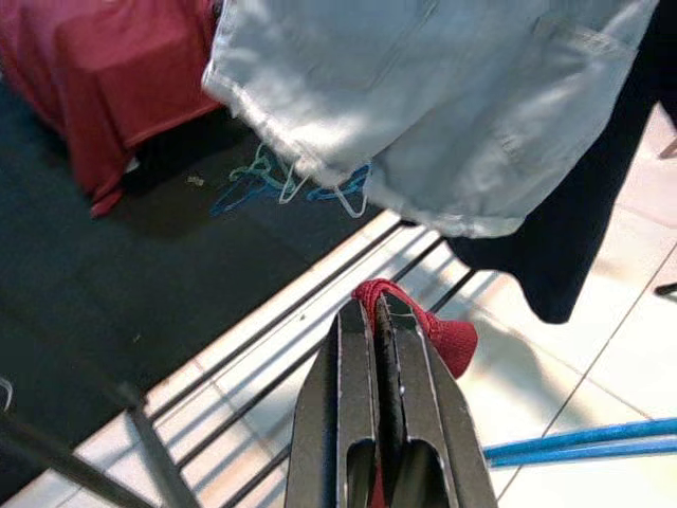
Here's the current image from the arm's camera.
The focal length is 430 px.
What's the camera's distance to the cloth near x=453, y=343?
about 11.5 cm
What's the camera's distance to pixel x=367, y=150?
about 41.0 cm
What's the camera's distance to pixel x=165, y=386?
about 95.5 cm
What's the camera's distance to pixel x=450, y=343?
about 11.5 cm
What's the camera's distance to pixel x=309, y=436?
about 6.9 cm
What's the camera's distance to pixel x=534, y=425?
about 83.2 cm
